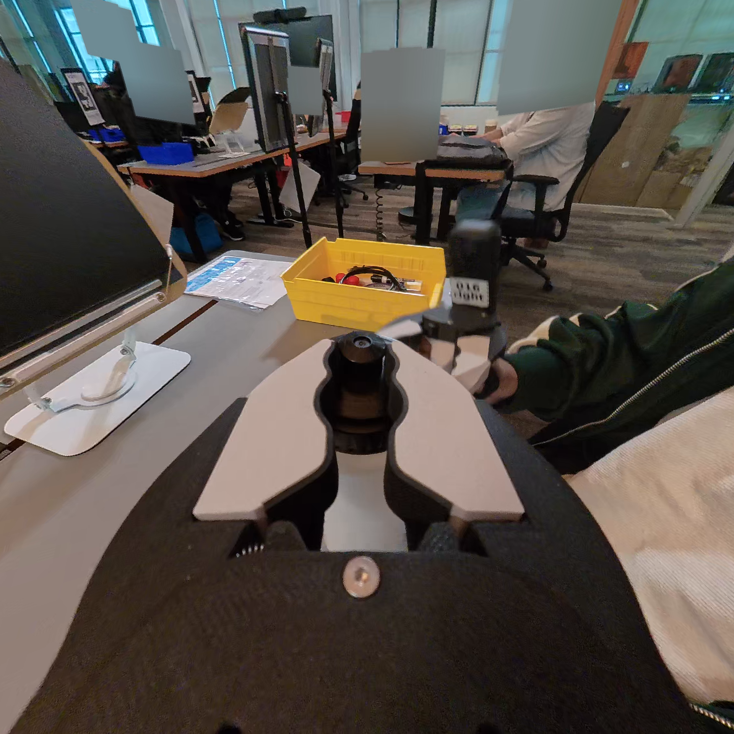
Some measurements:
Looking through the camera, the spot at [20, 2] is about 458.2 centimeters away.
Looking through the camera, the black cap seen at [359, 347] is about 12.8 centimeters away.
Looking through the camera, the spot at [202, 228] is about 260.7 centimeters away.
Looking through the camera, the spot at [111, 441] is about 43.3 centimeters away.
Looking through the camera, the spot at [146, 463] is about 40.6 centimeters away.
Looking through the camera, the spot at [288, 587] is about 4.9 centimeters away.
